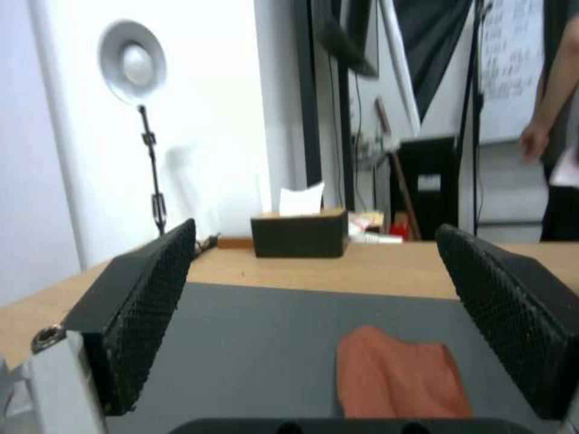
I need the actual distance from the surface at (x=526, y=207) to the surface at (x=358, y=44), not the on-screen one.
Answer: 2.15 metres
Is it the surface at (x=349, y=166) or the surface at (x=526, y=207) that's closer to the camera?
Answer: the surface at (x=349, y=166)
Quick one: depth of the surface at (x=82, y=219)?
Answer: 1.22 metres
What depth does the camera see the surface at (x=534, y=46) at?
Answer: 1.88 metres
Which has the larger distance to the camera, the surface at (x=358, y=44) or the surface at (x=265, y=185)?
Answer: the surface at (x=358, y=44)
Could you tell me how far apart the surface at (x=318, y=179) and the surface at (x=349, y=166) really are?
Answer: 0.47 metres
